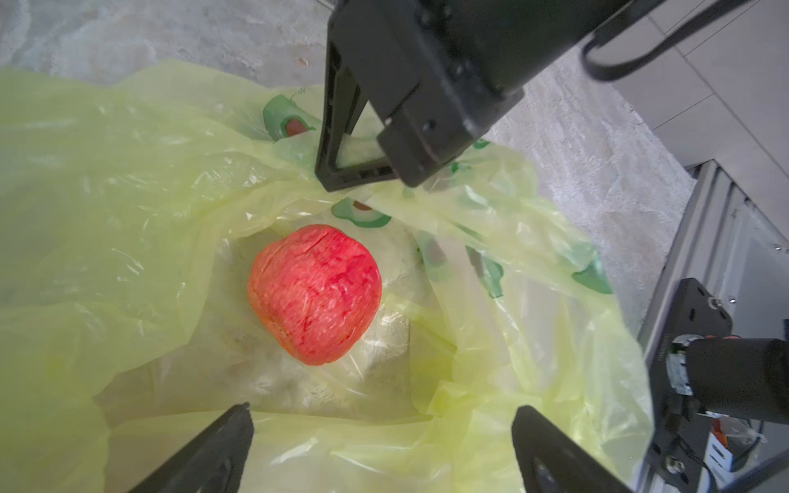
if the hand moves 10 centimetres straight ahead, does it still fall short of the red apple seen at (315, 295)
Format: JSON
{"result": false}

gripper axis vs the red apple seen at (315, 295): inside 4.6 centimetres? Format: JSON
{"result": true}

